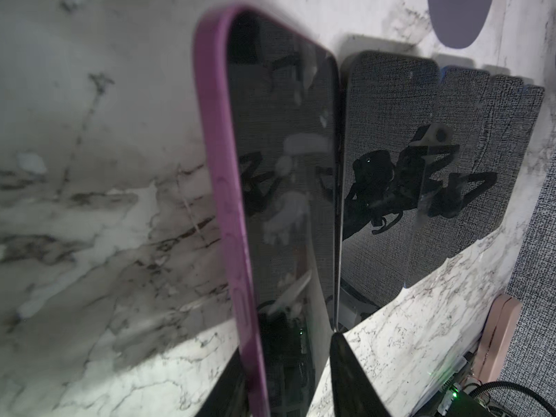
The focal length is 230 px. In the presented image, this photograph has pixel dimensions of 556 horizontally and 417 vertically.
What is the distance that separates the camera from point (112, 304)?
0.08m

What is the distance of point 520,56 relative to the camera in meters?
0.20

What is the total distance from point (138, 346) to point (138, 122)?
0.240 feet

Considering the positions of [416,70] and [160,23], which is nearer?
[160,23]

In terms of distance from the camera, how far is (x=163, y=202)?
0.08m

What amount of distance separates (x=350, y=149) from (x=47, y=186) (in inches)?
4.11

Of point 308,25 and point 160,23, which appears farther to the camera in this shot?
point 308,25

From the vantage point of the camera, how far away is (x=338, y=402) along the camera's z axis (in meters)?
0.08

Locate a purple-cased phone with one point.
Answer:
(274, 181)

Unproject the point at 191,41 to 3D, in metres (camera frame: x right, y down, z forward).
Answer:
(-0.025, -0.047, 0.073)

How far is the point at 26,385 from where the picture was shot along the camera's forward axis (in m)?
0.07

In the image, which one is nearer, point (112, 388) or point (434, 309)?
point (112, 388)

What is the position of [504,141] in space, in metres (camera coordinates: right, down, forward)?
(0.206, -0.057, 0.200)

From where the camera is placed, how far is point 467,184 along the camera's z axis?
0.18m

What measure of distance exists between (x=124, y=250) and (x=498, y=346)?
589 millimetres

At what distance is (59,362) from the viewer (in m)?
0.08

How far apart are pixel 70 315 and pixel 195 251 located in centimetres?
3.9

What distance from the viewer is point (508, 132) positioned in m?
0.20
